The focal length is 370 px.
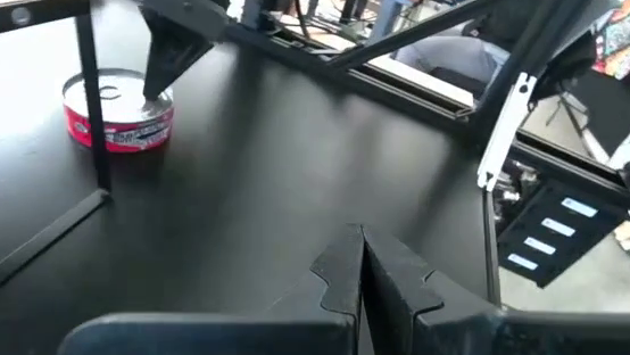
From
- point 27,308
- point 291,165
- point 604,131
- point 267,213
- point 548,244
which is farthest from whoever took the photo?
point 604,131

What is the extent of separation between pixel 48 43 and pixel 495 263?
515 mm

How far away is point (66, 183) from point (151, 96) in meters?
0.10

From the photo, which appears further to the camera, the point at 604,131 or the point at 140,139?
the point at 604,131

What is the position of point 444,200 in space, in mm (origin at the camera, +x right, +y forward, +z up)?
(139, 390, -25)

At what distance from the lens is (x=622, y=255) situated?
1911 mm

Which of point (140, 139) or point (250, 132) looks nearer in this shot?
point (140, 139)

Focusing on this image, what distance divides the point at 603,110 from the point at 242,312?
359.4 centimetres

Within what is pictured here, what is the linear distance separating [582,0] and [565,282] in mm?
1654

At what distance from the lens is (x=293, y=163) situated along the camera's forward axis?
36.9cm

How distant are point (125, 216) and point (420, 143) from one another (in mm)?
344

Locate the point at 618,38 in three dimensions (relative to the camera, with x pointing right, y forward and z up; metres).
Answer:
(2.633, 3.060, 1.211)

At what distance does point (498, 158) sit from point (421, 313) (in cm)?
43.2

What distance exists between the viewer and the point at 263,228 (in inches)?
11.67

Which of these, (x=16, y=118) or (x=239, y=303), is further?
(x=16, y=118)

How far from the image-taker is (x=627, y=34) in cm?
296.2

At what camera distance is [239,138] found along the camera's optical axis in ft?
1.23

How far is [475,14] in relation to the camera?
43.1 cm

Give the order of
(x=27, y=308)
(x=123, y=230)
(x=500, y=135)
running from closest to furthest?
(x=27, y=308), (x=123, y=230), (x=500, y=135)

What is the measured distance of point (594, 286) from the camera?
1.66m

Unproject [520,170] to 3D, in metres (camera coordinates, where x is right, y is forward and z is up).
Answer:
(0.303, 0.529, 0.011)

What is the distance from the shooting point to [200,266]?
0.26 m

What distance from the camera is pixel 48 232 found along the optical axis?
0.24m
